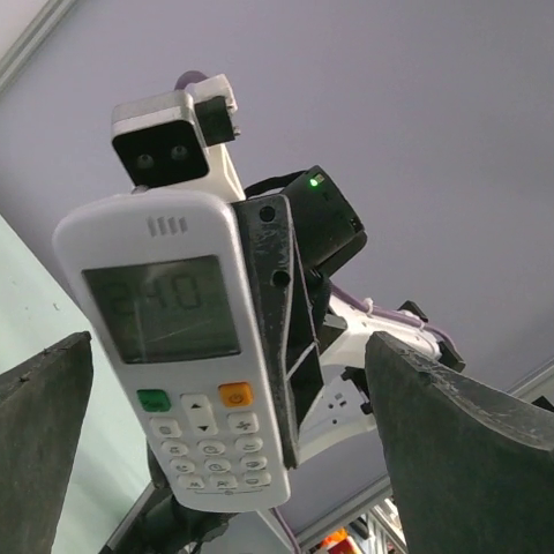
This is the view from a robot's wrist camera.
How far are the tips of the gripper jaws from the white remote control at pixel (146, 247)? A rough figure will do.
4 cm
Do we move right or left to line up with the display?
left
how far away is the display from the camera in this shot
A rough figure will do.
13 cm
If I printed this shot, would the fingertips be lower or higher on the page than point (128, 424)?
higher
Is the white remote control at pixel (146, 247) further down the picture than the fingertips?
no
